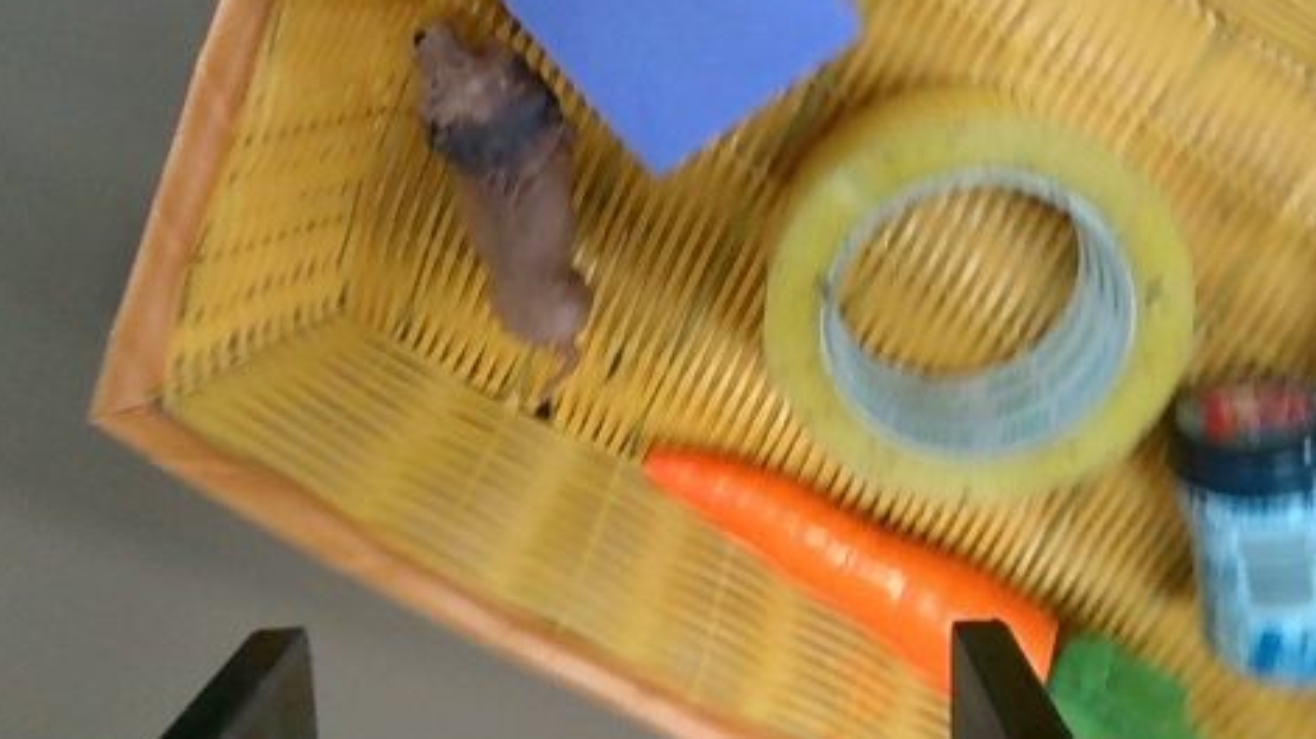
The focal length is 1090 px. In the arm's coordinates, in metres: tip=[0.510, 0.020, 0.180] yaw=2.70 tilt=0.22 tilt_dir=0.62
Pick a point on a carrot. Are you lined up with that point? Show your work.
Carrot: at (855, 561)
Where the gripper would land: (726, 266)
Offset right in the picture ≈ 0.042 m
Offset up in the picture ≈ -0.092 m
Picture right, in the arm's axes = (cos(yaw), sin(yaw)) = (cos(2.70), sin(2.70)) = (-0.904, 0.427)
Picture up, in the arm's axes = (-sin(yaw), cos(yaw)) = (-0.427, -0.904)
Move = offset right · picture right + offset up · picture up = 0.042 · (-0.904, 0.427) + (-0.092) · (-0.427, -0.904) = (0.001, 0.101) m
Goal = tip + move = (0.510, 0.020) + (0.001, 0.101) = (0.511, 0.121) m
Length of the move = √(0.001² + 0.101²) = 0.101 m
Lined up (within 0.02 m)? 0.101 ≥ 0.02, so no
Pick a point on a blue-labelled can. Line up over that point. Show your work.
Blue-labelled can: at (1275, 536)
Where the gripper would land: (726, 266)
Offset right in the picture ≈ 0.157 m
Offset up in the picture ≈ -0.062 m
Picture right, in the arm's axes = (cos(yaw), sin(yaw)) = (cos(2.70), sin(2.70)) = (-0.904, 0.427)
Picture up, in the arm's axes = (-sin(yaw), cos(yaw)) = (-0.427, -0.904)
Move = offset right · picture right + offset up · picture up = 0.157 · (-0.904, 0.427) + (-0.062) · (-0.427, -0.904) = (-0.115, 0.123) m
Goal = tip + move = (0.510, 0.020) + (-0.115, 0.123) = (0.395, 0.143) m
Length of the move = √((-0.115)² + 0.123²) = 0.168 m
Already lined up (within 0.02 m)? 0.168 ≥ 0.02, so no
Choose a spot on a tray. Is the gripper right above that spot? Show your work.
Tray: at (247, 32)
Where the gripper would land: (726, 266)
Offset right in the picture ≈ -0.110 m
Offset up in the picture ≈ 0.078 m
Picture right, in the arm's axes = (cos(yaw), sin(yaw)) = (cos(2.70), sin(2.70)) = (-0.904, 0.427)
Picture up, in the arm's axes = (-sin(yaw), cos(yaw)) = (-0.427, -0.904)
Move = offset right · picture right + offset up · picture up = -0.110 · (-0.904, 0.427) + 0.078 · (-0.427, -0.904) = (0.066, -0.117) m
Goal = tip + move = (0.510, 0.020) + (0.066, -0.117) = (0.576, -0.097) m
Length of the move = √(0.066² + (-0.117)²) = 0.134 m
Lined up (within 0.02 m)? 0.134 ≥ 0.02, so no
